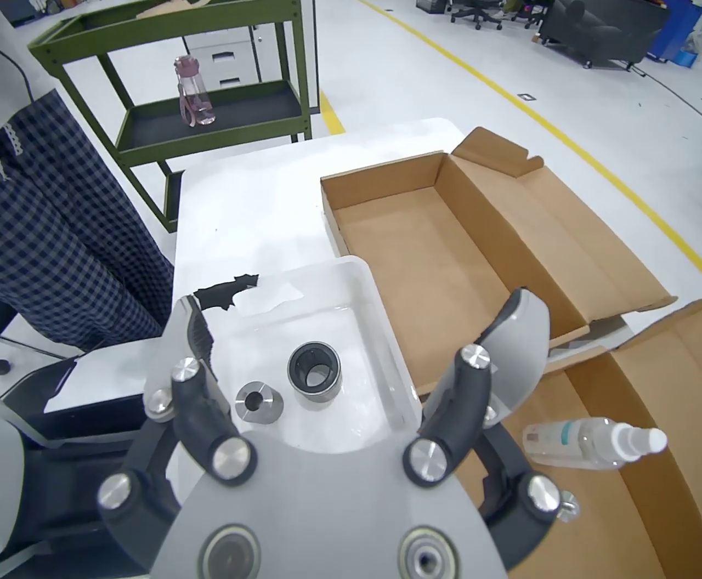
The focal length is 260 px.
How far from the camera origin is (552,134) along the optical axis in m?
1.617

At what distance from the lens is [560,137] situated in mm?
1596

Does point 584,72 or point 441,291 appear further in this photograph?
point 584,72

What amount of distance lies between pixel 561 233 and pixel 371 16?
4.029 metres

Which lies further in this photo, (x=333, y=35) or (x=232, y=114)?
(x=333, y=35)

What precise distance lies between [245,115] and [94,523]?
123.1 cm

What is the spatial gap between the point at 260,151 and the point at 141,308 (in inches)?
21.50

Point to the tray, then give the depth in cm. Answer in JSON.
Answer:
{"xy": [378, 306], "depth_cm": 25.1}

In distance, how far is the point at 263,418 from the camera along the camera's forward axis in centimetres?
25.7

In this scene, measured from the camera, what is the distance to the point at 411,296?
1.175 feet

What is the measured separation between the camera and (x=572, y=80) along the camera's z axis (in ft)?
6.891

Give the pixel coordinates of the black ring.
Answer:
[315,374]

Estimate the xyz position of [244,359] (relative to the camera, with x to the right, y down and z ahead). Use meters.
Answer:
(-0.122, 0.105, 0.328)

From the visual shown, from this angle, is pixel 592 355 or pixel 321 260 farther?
pixel 321 260

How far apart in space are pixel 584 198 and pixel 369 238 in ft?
5.135

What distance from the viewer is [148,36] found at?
0.624 meters

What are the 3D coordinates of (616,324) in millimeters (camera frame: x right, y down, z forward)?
(289, 50, 249)

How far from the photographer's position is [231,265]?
0.406 meters

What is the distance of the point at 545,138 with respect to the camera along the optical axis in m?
1.586
